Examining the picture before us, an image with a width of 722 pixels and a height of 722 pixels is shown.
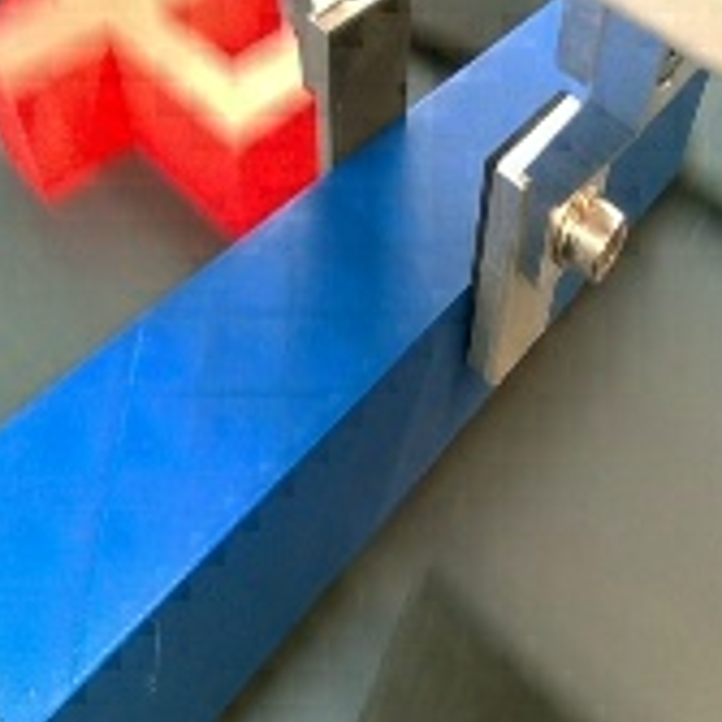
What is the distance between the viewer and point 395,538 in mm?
150

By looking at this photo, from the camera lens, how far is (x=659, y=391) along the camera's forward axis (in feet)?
0.559

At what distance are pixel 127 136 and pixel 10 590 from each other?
0.498 ft

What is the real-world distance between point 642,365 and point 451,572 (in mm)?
71

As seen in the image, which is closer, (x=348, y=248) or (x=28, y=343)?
(x=348, y=248)

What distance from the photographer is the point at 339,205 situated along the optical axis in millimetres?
154

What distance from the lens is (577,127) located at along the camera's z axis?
12.7 centimetres

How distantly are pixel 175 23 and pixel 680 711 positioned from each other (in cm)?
20.7

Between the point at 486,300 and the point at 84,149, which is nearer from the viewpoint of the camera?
the point at 486,300

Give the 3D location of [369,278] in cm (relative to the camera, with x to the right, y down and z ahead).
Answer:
(0.2, -1.3, 14.2)

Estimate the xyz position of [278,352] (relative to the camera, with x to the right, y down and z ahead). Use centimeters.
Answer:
(-1.6, -0.1, 13.1)

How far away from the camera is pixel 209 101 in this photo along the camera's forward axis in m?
0.189

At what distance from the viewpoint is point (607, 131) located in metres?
0.130

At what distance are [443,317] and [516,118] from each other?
0.058 meters

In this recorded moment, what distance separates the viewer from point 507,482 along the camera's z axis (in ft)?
0.517

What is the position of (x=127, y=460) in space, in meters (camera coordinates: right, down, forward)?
(-0.040, 0.013, 0.117)

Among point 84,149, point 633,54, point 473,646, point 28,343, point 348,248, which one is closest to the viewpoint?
point 473,646

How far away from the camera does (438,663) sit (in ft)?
0.330

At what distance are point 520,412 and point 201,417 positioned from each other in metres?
0.082

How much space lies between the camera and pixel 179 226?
209 mm

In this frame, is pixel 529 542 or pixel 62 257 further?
pixel 62 257

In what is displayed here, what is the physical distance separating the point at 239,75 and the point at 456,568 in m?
0.120

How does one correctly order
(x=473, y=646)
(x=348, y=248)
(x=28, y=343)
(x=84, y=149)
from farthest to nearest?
(x=84, y=149) → (x=28, y=343) → (x=348, y=248) → (x=473, y=646)
